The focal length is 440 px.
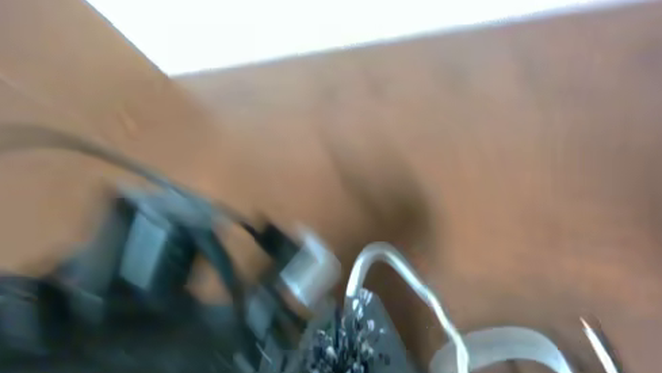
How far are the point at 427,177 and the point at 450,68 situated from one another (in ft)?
0.52

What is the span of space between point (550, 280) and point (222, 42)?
70.3 centimetres

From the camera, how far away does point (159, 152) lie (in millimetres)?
810

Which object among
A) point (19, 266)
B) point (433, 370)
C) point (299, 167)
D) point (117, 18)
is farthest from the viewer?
point (117, 18)

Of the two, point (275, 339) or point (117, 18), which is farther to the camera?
point (117, 18)

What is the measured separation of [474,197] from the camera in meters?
0.43

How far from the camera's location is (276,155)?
0.63 m

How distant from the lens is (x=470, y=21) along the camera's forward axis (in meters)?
0.57

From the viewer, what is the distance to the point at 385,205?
1.590 feet

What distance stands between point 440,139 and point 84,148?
2.466 ft

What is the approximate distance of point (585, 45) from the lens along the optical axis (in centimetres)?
46.0

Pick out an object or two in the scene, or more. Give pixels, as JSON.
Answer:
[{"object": "white cord", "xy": [421, 288]}]

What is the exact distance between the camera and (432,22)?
61.1 cm

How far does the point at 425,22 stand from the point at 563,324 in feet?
1.44

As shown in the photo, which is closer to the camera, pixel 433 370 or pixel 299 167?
pixel 433 370

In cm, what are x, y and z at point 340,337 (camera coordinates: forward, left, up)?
(7.9, -0.2, -2.7)

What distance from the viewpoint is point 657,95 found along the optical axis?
393 millimetres

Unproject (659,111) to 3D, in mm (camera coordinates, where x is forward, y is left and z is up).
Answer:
(384, -294, 67)
